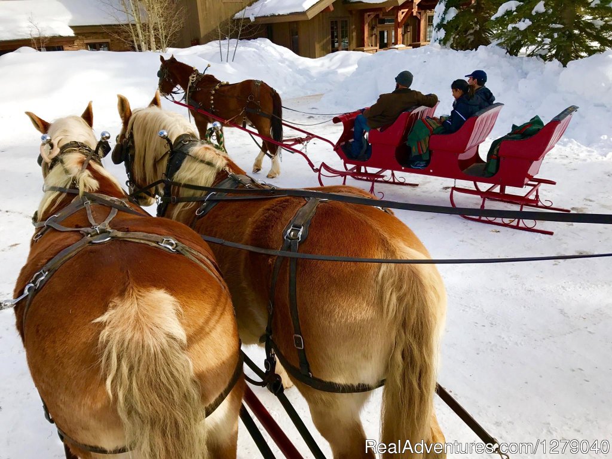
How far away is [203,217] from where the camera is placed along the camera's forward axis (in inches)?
92.4

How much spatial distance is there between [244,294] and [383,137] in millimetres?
3995

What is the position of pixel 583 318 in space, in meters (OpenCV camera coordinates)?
(2.31, 0.75, 3.42)

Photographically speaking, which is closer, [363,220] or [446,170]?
[363,220]

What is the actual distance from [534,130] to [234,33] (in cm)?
1881

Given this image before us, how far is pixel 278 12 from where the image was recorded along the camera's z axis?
1873 cm

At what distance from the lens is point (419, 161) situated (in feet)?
17.9

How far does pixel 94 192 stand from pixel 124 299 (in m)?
1.07

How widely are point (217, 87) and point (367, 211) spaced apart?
620cm

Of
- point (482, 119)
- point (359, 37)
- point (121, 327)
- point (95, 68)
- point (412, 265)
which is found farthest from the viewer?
point (359, 37)

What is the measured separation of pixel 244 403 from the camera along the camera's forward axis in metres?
2.38

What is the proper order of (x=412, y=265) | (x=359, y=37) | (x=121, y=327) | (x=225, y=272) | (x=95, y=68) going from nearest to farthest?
1. (x=121, y=327)
2. (x=412, y=265)
3. (x=225, y=272)
4. (x=95, y=68)
5. (x=359, y=37)

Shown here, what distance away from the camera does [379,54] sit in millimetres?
12977

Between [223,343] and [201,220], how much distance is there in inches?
40.9

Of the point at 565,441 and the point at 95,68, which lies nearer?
the point at 565,441

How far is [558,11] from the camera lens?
8891mm

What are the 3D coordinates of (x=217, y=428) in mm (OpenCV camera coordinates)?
(-337, 761, 1562)

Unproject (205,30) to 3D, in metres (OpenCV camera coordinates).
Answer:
(-4.77, -9.47, 19.48)

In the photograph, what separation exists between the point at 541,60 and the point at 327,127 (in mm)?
5413

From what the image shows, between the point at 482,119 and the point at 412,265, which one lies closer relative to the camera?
the point at 412,265

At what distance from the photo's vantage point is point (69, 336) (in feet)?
4.14

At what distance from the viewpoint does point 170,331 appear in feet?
4.10

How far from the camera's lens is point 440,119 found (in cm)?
554
